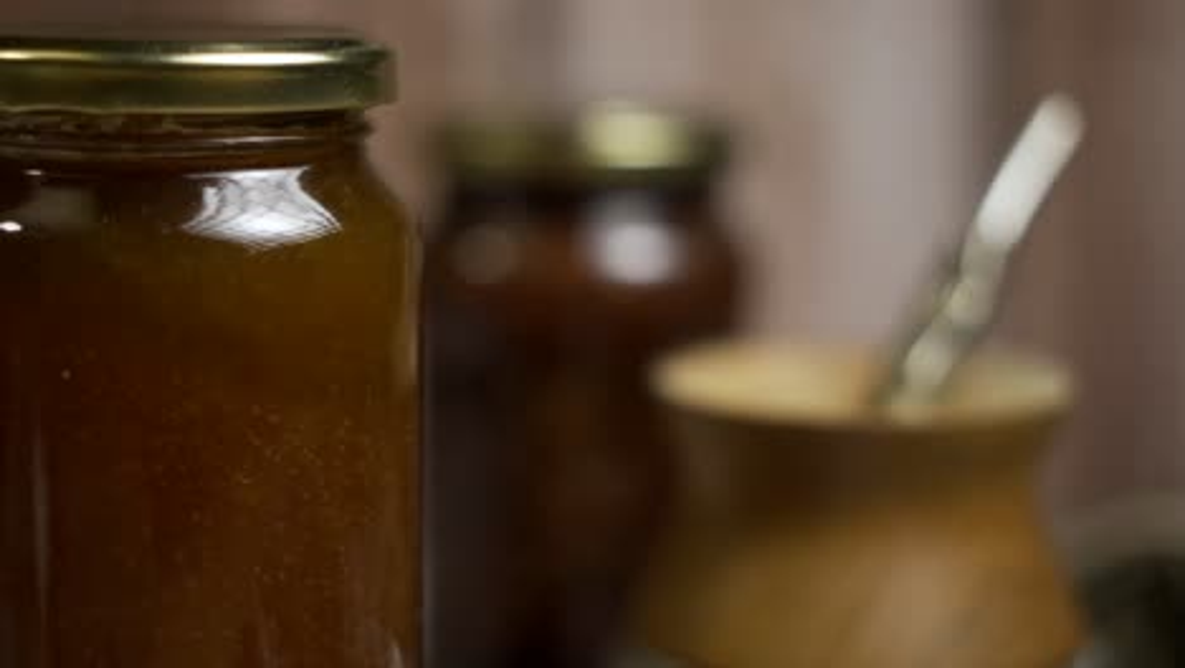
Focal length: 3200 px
(1) what is distance of point [783, 239] to the camera
I need it in inches.
Solution: 33.6 in.
(2) What depth would a depth sensor at the camera report for the gold metal lid at [586, 145] in inches?
Solution: 28.7 in.
(3) Let me know the depth of point [1140, 550]. I need it in inches.
Solution: 29.2 in.
